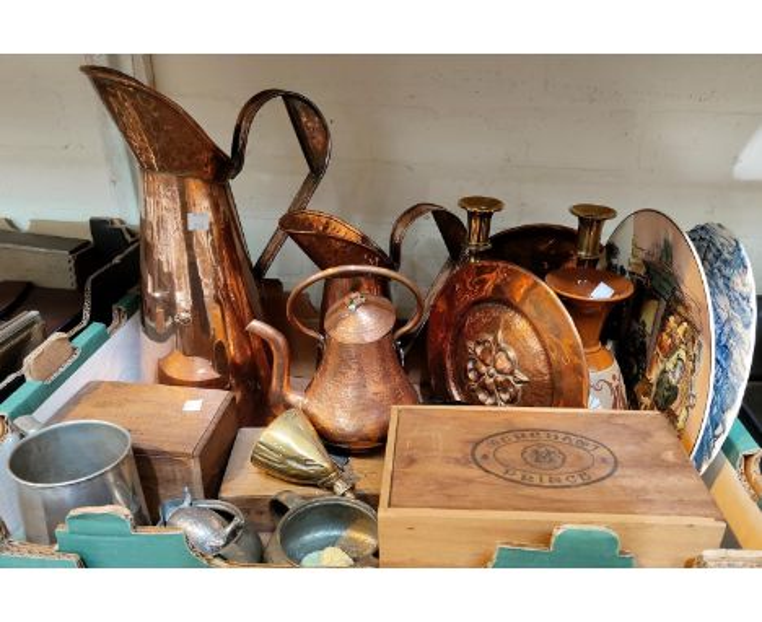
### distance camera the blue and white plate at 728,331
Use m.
1.006 meters

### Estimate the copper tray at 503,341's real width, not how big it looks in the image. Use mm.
178 millimeters

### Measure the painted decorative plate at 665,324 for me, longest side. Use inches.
10.3 inches

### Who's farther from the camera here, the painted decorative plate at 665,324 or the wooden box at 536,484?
the painted decorative plate

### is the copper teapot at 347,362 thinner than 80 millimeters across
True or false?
false

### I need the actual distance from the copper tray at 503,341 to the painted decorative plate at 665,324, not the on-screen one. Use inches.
6.6 inches

